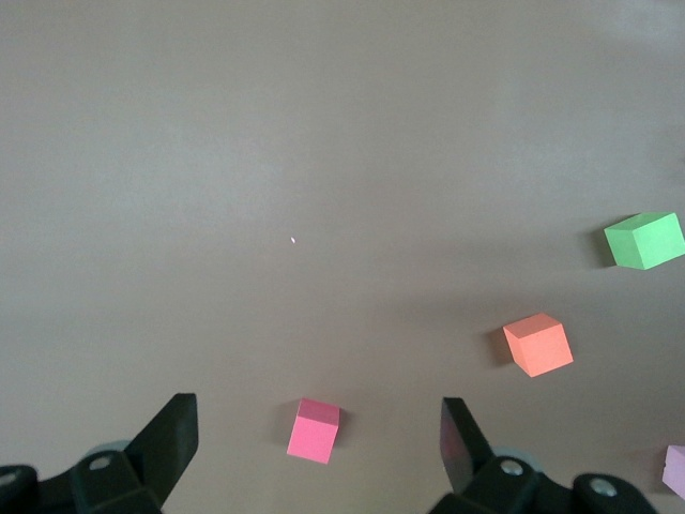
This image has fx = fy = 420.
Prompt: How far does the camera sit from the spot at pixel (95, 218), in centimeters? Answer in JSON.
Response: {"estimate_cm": 59.2}

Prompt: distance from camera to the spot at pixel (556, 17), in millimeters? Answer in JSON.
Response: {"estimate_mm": 568}

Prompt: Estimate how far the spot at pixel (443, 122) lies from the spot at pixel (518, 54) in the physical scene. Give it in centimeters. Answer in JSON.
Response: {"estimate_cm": 13.9}

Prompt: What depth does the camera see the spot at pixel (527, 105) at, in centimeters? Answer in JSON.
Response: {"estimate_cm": 58.2}

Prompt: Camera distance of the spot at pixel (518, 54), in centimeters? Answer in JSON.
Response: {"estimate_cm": 57.3}

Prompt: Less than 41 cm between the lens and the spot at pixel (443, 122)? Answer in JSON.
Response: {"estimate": false}

